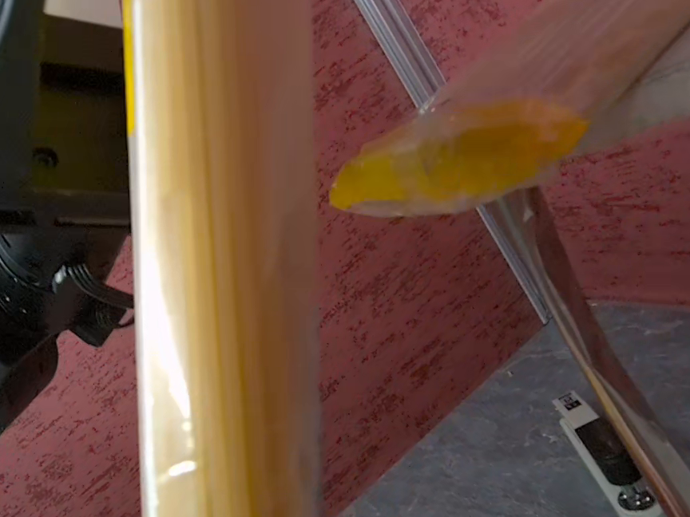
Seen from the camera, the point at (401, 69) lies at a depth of 78.8 centimeters.
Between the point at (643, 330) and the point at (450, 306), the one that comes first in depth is the point at (643, 330).
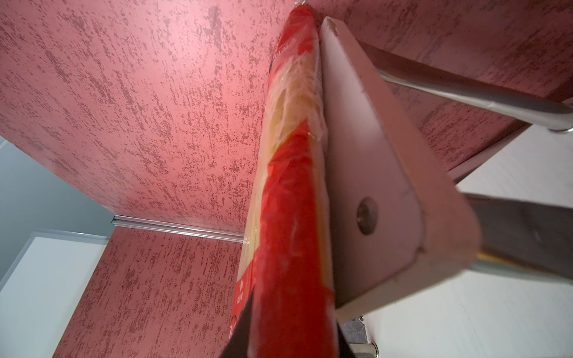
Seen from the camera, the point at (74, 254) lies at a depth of 79.8 centimeters.
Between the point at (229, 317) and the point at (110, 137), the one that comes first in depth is the point at (110, 137).
